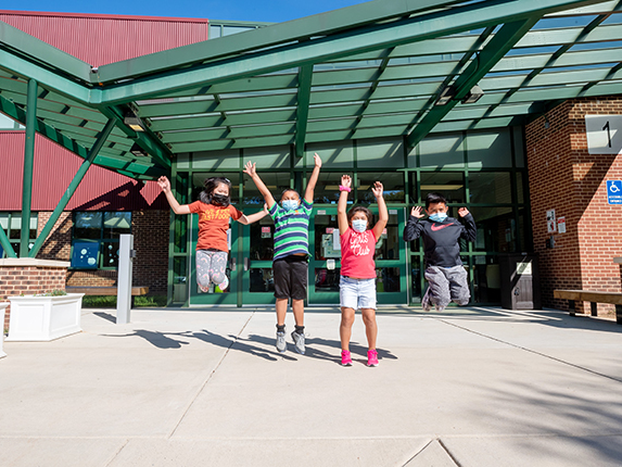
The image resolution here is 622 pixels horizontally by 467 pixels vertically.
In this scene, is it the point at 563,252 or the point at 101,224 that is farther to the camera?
the point at 101,224

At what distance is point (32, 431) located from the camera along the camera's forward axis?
2360mm

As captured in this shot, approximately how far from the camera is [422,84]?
839cm

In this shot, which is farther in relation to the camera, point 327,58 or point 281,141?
point 281,141

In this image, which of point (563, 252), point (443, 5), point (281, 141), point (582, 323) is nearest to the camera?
point (443, 5)

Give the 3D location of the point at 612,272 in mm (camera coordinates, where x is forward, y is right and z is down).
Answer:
(8438, 6317, 806)

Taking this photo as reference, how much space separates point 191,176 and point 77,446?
9404 millimetres

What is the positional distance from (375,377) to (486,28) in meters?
6.32

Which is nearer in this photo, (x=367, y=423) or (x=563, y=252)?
(x=367, y=423)

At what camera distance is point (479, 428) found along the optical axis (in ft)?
7.65

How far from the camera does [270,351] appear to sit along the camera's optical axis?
469 cm

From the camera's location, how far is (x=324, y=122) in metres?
9.69

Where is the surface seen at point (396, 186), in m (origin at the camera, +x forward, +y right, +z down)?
(11.08, 2.34, -1.29)

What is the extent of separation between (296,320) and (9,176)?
48.0 ft

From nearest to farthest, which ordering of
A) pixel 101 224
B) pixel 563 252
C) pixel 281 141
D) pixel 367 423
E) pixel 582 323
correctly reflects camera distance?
pixel 367 423 → pixel 582 323 → pixel 563 252 → pixel 281 141 → pixel 101 224

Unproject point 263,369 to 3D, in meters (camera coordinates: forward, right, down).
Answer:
(3.79, -0.44, 1.26)

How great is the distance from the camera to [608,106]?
8.93 m

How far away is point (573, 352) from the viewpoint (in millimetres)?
4527

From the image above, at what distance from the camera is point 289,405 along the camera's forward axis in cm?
278

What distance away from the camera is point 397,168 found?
10943mm

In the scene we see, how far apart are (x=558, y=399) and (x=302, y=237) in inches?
103

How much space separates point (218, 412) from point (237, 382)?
698 mm

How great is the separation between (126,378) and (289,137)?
7.95m
